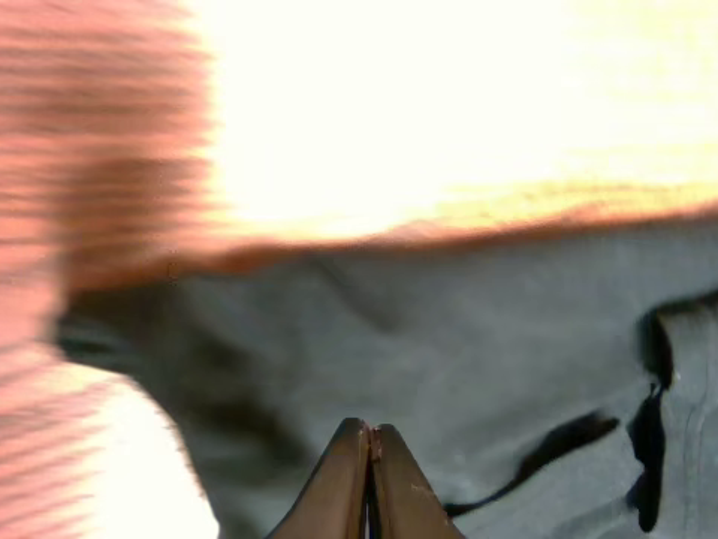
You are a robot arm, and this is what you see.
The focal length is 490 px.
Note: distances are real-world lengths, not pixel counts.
The distance separating the spot at (x=506, y=457) and the spot at (x=643, y=367) is roughly 8.3 cm.
The spot at (x=83, y=382) is at a depth of 14.4 cm.
The spot at (x=120, y=54) has a depth from the camera of 12.2 cm.
A string stretched from the spot at (x=180, y=327) to the spot at (x=120, y=54) would measure 7.6 cm.
